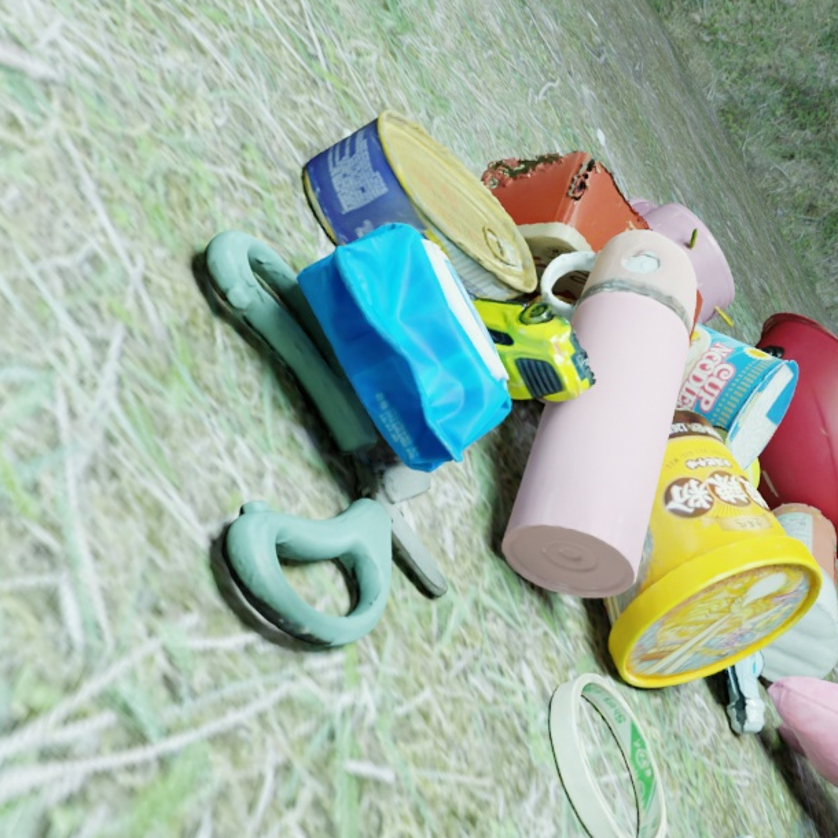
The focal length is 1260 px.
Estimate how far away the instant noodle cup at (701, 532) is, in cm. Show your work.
Opposite edges: (671, 425), (810, 607)
True span across the view: about 12.5 cm
Apparent span = sqrt((810 - 671)^2 + (607 - 425)^2) = 229 px
Distance from the camera = focal length * true span / apparent span = 1260 * 12.5 / 229 = 68.8 cm
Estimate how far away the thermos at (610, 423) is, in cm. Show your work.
Opposite edges: (665, 235), (557, 592)
True span across the view: about 19.1 cm
Apparent span = sqrt((665 - 557)^2 + (592 - 235)^2) = 373 px
Distance from the camera = focal length * true span / apparent span = 1260 * 19.1 / 373 = 64.5 cm
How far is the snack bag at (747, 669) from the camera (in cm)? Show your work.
Opposite edges: (741, 464), (747, 734)
True span across the view: about 17.6 cm
Apparent span = sqrt((747 - 741)^2 + (734 - 464)^2) = 270 px
Distance from the camera = focal length * true span / apparent span = 1260 * 17.6 / 270 = 82.1 cm
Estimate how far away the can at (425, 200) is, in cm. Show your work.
Opposite edges: (301, 174), (532, 257)
True span across the view: about 12.6 cm
Apparent span = sqrt((532 - 301)^2 + (257 - 174)^2) = 245 px
Distance from the camera = focal length * true span / apparent span = 1260 * 12.6 / 245 = 64.8 cm
